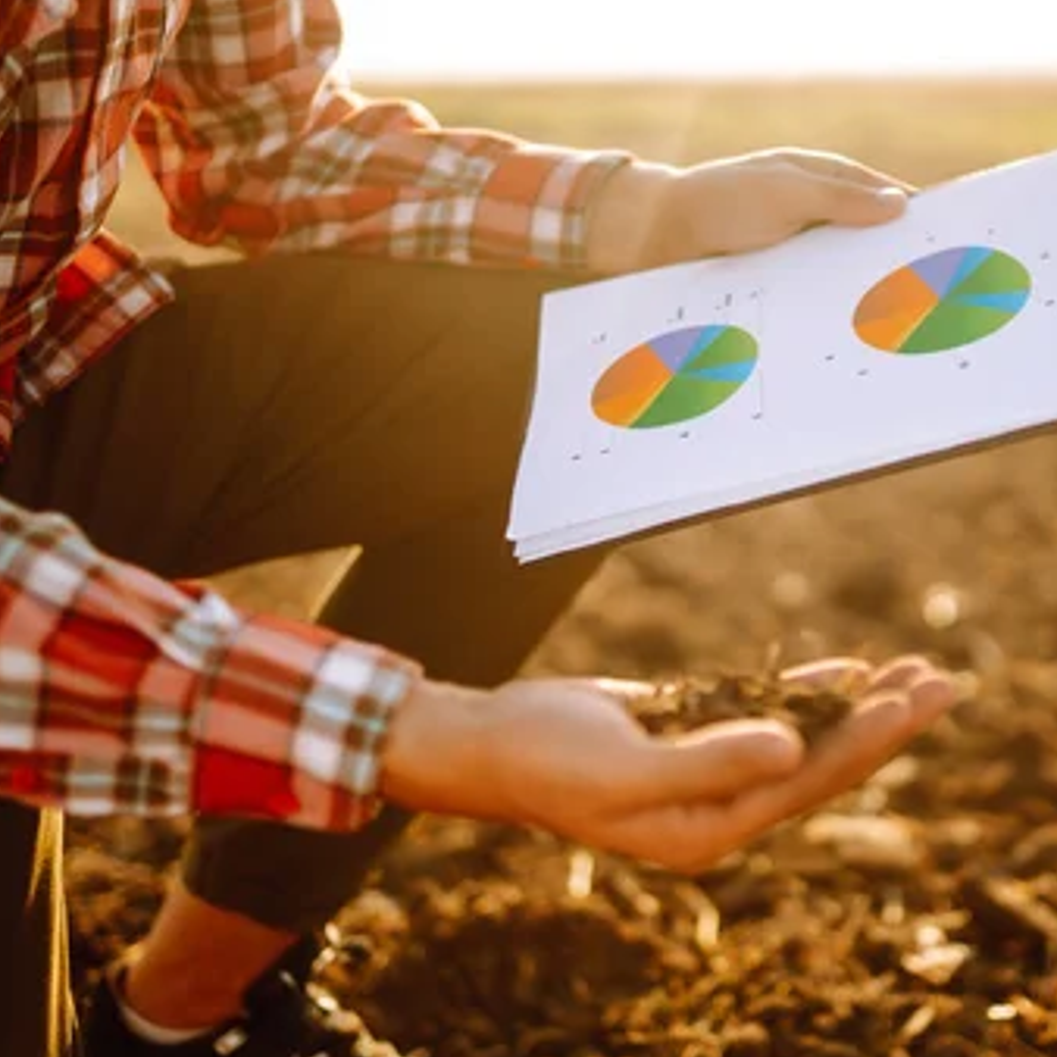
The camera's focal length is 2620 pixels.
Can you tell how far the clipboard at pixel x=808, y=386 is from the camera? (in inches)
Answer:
46.7
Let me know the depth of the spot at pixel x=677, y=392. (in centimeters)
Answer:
121.3
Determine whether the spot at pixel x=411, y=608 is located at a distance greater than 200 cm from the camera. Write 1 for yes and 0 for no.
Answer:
0
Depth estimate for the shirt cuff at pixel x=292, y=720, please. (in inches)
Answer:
38.4
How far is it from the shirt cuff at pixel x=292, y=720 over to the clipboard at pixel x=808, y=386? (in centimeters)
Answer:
32.2
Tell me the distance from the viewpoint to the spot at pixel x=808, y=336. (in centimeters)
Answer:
122.3
